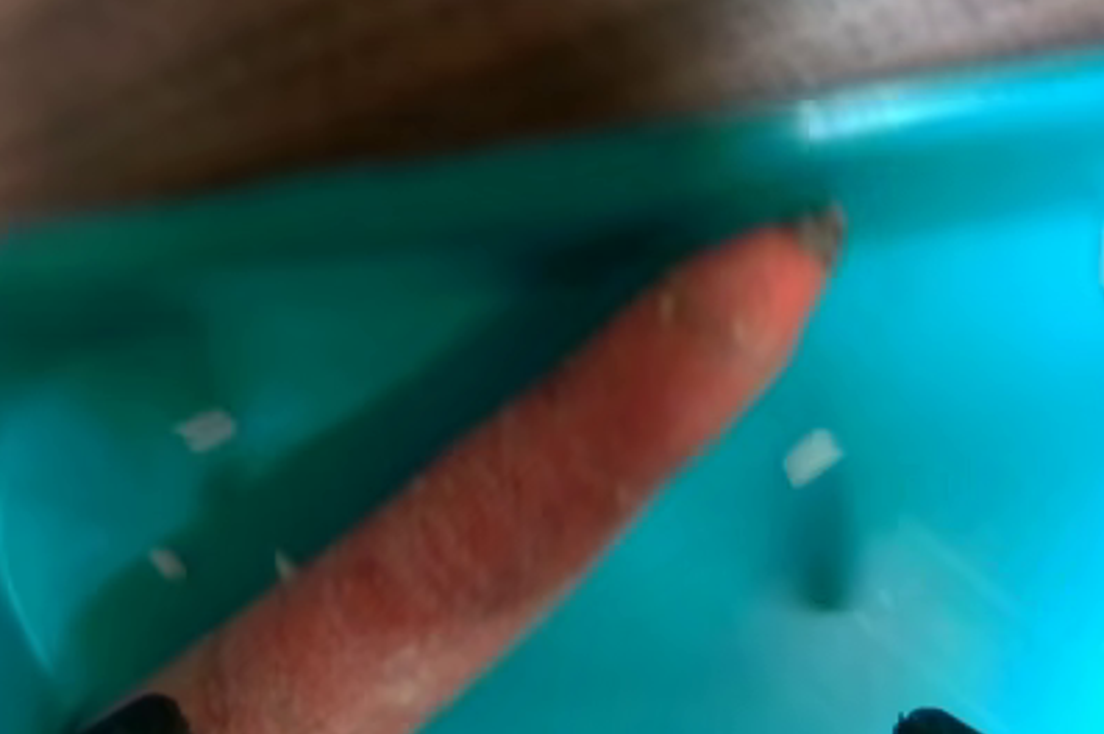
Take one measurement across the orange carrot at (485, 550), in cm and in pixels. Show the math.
Actual size ≈ 1.9 cm
Endpoints: (419, 478), (543, 614)
Size in the image = √((543 − 419)² + (614 − 478)²) = 184 px
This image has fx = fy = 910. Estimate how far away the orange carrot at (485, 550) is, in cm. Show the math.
Distance from the camera = focal length × actual size ÷ size in the image = 910 × 1.9 ÷ 184 = 9.4 cm
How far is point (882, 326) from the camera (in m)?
0.095
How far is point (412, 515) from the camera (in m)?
0.091
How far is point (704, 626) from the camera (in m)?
0.113
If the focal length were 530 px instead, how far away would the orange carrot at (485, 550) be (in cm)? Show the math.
Distance from the camera = focal length × actual size ÷ size in the image = 530 × 1.9 ÷ 184 = 5.5 cm
